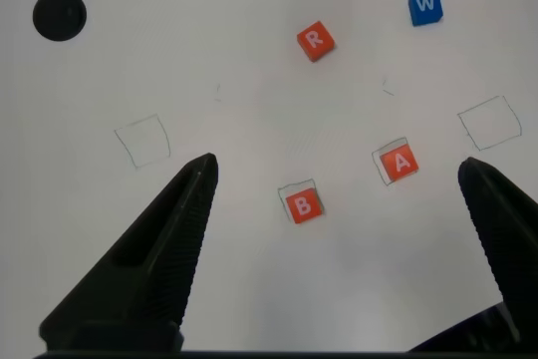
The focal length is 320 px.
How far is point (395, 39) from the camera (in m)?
0.361
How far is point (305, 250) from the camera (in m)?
0.346
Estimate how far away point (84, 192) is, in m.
0.346
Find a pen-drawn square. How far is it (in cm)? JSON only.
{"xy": [490, 121], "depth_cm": 35.8}
